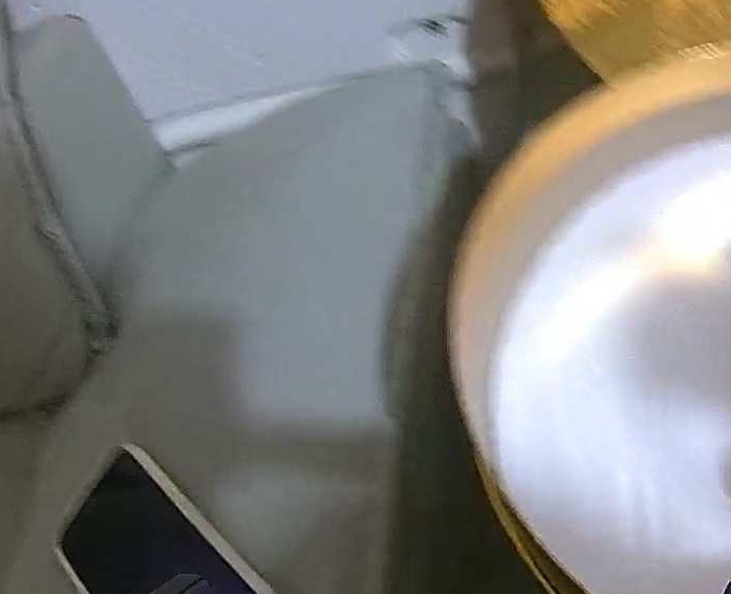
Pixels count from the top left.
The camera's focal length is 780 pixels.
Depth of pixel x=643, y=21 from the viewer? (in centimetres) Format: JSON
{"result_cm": 44.2}
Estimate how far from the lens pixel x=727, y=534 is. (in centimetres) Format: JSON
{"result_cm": 28.3}
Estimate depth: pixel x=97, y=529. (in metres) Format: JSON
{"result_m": 0.399}
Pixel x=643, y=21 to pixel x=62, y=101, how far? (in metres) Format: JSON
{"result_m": 0.435}
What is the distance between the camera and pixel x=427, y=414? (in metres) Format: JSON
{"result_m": 0.401}
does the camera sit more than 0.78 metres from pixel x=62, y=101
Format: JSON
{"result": false}
